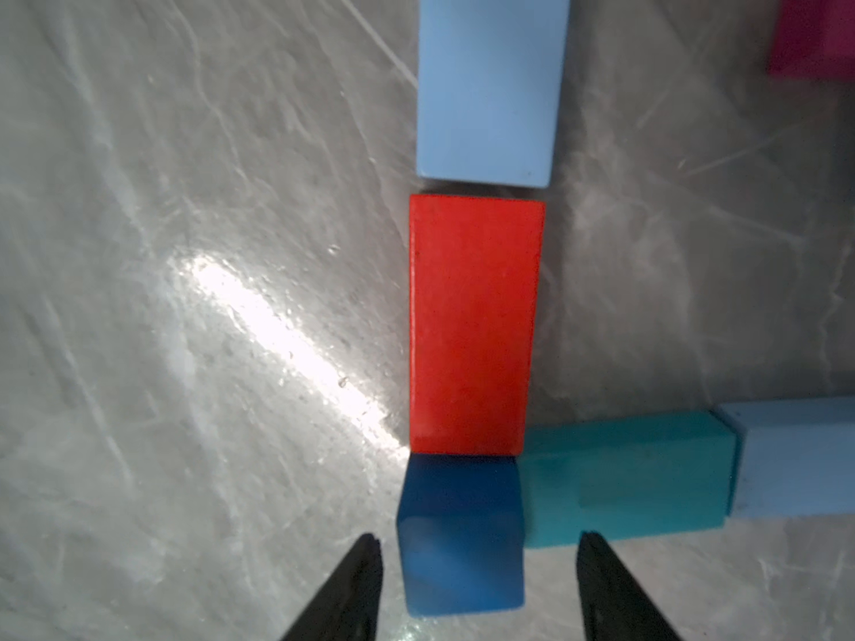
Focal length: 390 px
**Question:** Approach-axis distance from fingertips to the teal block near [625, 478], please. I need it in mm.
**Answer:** About 18 mm.

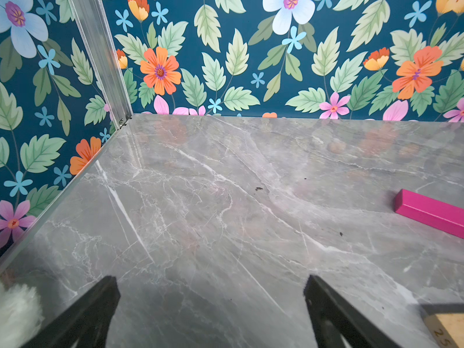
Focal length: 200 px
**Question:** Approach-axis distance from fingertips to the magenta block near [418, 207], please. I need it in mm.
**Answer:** About 117 mm.

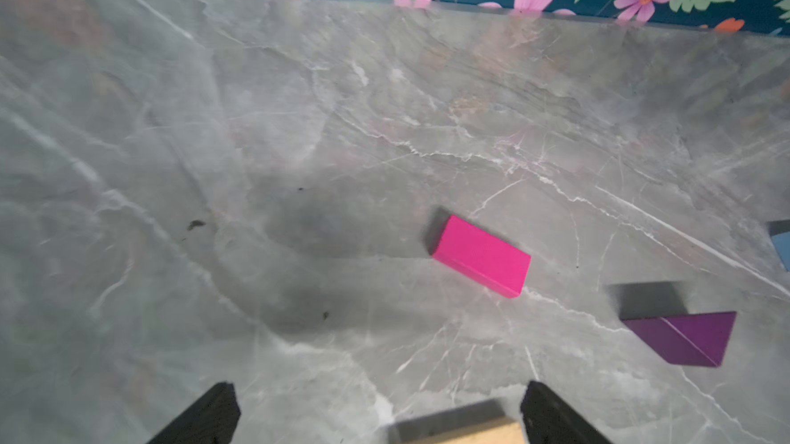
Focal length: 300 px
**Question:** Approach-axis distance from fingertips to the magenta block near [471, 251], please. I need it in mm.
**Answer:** About 109 mm.

